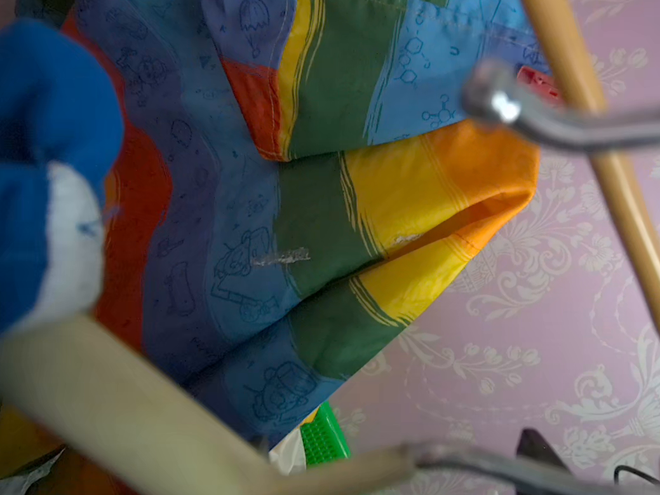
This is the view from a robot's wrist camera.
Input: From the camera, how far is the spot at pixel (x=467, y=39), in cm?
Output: ~24.4 cm
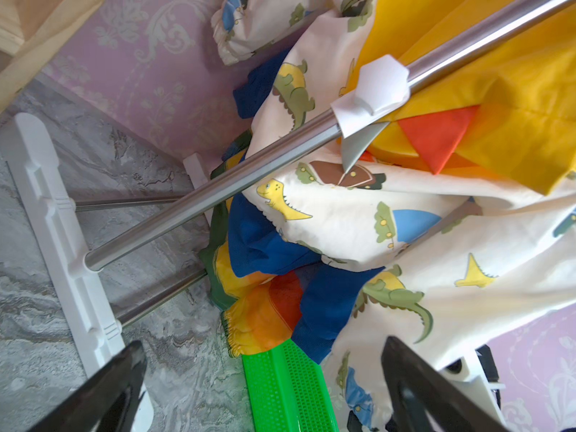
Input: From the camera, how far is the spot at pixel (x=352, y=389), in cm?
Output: ~25.1 cm
